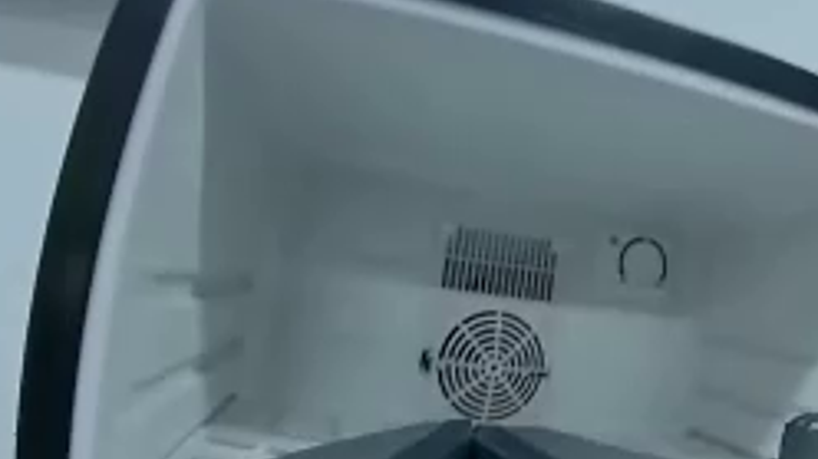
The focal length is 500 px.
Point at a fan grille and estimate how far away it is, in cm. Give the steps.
Location: (489, 364)
Opposite edges: (451, 405), (530, 325)
Span in the image = √((530 - 451)² + (405 - 325)²) = 112 px
Real span ≈ 8.2 cm
Depth = focal length · real span / span in the image = 500 · 8.2 / 112 = 36.6 cm
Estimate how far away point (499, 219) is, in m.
0.38
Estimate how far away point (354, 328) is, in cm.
33.7
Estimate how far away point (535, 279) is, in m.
0.37
